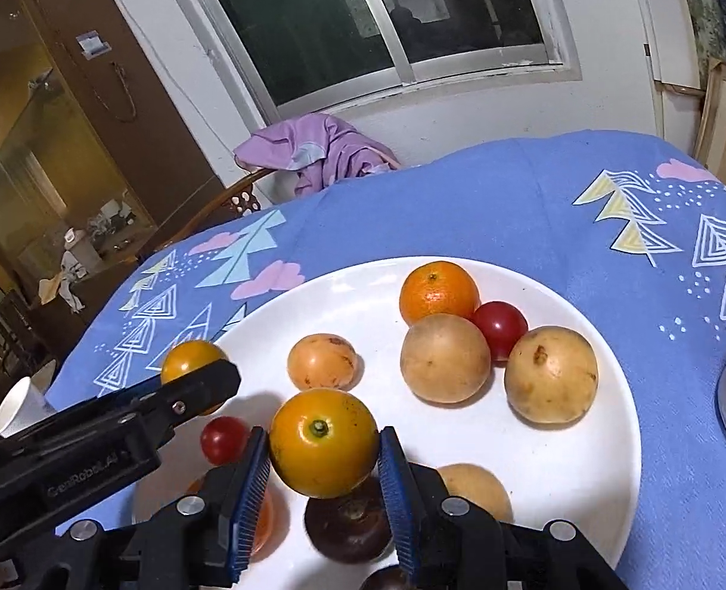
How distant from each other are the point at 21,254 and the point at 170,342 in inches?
70.06

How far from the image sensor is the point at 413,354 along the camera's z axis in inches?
6.89

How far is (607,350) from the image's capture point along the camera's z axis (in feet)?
0.473

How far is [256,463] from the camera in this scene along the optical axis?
0.090m

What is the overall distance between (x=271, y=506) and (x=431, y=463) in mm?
81

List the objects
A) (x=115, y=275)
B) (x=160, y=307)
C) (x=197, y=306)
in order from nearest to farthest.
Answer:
(x=197, y=306) < (x=160, y=307) < (x=115, y=275)

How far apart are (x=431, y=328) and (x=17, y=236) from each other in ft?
6.731

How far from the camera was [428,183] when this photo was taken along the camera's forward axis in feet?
1.285

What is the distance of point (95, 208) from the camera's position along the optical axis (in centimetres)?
130.3

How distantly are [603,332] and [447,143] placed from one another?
1.106m

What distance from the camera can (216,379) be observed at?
15.2 centimetres

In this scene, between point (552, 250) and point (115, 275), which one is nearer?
point (552, 250)

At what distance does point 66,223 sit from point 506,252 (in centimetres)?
190.6

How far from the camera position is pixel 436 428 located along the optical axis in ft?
0.581

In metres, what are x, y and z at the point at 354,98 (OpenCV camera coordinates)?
(-0.015, -0.738, 1.229)

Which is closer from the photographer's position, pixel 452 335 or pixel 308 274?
pixel 452 335

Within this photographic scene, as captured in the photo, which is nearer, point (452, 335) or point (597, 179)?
point (452, 335)

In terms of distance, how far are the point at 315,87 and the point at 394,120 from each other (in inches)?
14.21

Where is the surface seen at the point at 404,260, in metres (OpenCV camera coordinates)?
(0.028, -0.024, 0.250)

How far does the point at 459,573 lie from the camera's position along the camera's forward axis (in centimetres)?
5.1

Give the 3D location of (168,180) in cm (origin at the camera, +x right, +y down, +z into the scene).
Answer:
(-65.8, -42.3, 111.1)

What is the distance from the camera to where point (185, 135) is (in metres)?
1.196

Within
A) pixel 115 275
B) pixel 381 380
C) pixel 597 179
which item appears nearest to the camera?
pixel 381 380
